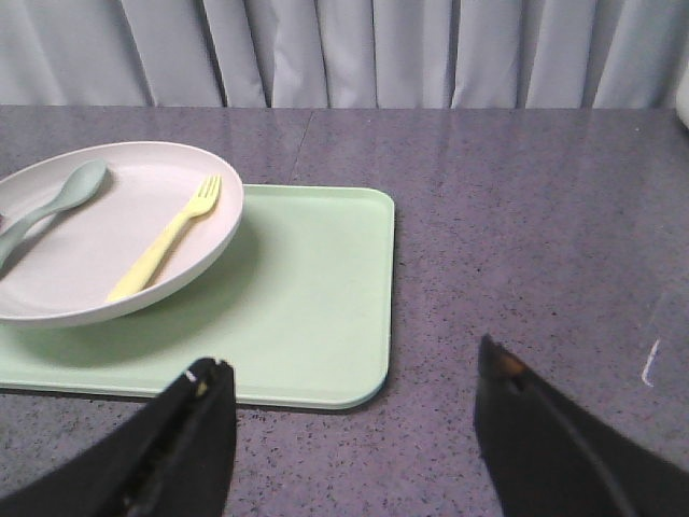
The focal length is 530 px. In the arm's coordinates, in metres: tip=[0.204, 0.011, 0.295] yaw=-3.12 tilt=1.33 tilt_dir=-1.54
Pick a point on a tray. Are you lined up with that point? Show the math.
Tray: pixel (291, 306)
Where the gripper would land if lowered straight down: below the picture
Offset right in the picture ≈ -0.054 m
Offset up in the picture ≈ 0.235 m
Picture right, in the arm's axes = (cos(yaw), sin(yaw)) = (cos(-3.12), sin(-3.12)) = (-1.000, -0.022)
Picture up, in the arm's axes = (-sin(yaw), cos(yaw)) = (0.022, -1.000)
Move = offset right × picture right + offset up × picture up = -0.054 × (-1.000, -0.022) + 0.235 × (0.022, -1.000) = (0.059, -0.234) m
Goal = tip + move = (0.204, 0.011) + (0.059, -0.234) = (0.263, -0.223) m
Length of the move = √(0.059² + (-0.234)²) = 0.241 m
Lined up (within 0.02 m)? 0.241 ≥ 0.02, so no
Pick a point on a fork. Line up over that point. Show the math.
Fork: pixel (205, 198)
Where the gripper would land if lowered straight down: below the picture
Offset right in the picture ≈ -0.140 m
Offset up in the picture ≈ 0.358 m
Picture right, in the arm's axes = (cos(yaw), sin(yaw)) = (cos(-3.12), sin(-3.12)) = (-1.000, -0.022)
Picture up, in the arm's axes = (-sin(yaw), cos(yaw)) = (0.022, -1.000)
Move = offset right × picture right + offset up × picture up = -0.140 × (-1.000, -0.022) + 0.358 × (0.022, -1.000) = (0.148, -0.355) m
Goal = tip + move = (0.204, 0.011) + (0.148, -0.355) = (0.352, -0.344) m
Length of the move = √(0.148² + (-0.355)²) = 0.385 m
Lined up already (within 0.02 m)? 0.385 ≥ 0.02, so no
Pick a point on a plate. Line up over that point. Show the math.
Plate: pixel (72, 257)
Where the gripper would land if lowered straight down: below the picture
Offset right in the picture ≈ -0.249 m
Offset up in the picture ≈ 0.301 m
Picture right, in the arm's axes = (cos(yaw), sin(yaw)) = (cos(-3.12), sin(-3.12)) = (-1.000, -0.022)
Picture up, in the arm's axes = (-sin(yaw), cos(yaw)) = (0.022, -1.000)
Move = offset right × picture right + offset up × picture up = -0.249 × (-1.000, -0.022) + 0.301 × (0.022, -1.000) = (0.256, -0.296) m
Goal = tip + move = (0.204, 0.011) + (0.256, -0.296) = (0.460, -0.285) m
Length of the move = √(0.256² + (-0.296)²) = 0.391 m
Lined up already (within 0.02 m)? 0.391 ≥ 0.02, so no
